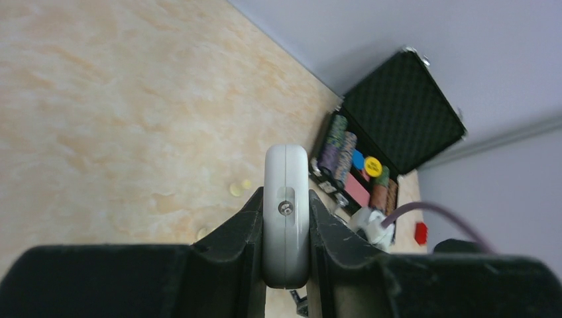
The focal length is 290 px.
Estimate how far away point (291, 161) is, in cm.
11.0
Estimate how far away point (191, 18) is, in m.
0.53
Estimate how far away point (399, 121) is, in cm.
73.2
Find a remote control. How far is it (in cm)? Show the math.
Pixel: (287, 173)
Edge pixels: (285, 144), (285, 288)
Size in the image = 288 − 144 = 144 px
Physical size ≈ 5.2 cm
Depth = focal length × physical size / size in the image = 290 × 5.2 / 144 = 10.5 cm
